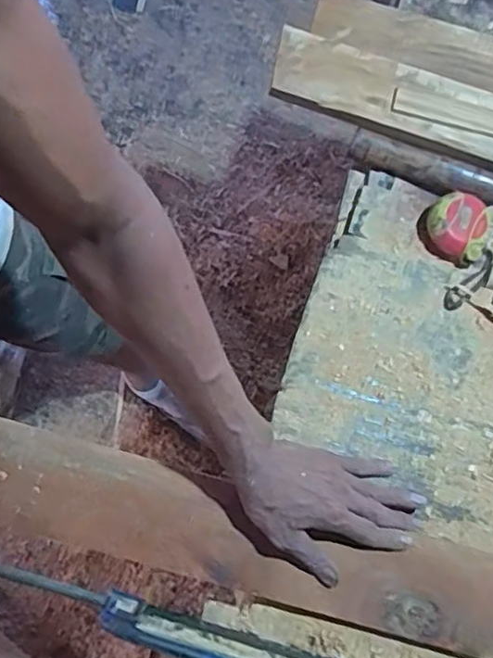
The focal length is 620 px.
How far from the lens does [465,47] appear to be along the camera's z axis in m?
0.745

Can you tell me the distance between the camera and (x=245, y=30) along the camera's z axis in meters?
1.604

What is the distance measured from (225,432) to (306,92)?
410 millimetres

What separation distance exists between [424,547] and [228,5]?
146.1 cm

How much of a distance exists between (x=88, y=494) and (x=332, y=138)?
1.170 m

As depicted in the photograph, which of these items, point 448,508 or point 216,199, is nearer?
point 448,508

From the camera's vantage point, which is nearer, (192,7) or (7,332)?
(7,332)

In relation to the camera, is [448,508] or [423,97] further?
[423,97]

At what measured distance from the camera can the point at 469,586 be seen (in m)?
0.617

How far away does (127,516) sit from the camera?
60.7cm

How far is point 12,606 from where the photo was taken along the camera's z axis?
1241 mm

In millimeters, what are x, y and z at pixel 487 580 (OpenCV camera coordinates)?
(236, 247, 619)

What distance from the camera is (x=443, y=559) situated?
62.6cm

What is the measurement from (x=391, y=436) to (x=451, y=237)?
231mm

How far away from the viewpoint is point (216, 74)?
158.0 centimetres

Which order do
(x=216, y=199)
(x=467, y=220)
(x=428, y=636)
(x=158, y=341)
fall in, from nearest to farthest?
(x=158, y=341) < (x=428, y=636) < (x=467, y=220) < (x=216, y=199)

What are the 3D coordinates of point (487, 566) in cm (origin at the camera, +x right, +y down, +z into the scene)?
(23.8, 23.5, 62.3)

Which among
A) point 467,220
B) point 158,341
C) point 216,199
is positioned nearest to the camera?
point 158,341

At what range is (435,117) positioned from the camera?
717mm

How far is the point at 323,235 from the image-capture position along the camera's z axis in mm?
1434

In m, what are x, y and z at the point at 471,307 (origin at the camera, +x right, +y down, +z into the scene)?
(0.250, -0.024, 0.711)

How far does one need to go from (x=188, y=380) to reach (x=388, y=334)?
280mm

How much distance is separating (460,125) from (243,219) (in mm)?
803
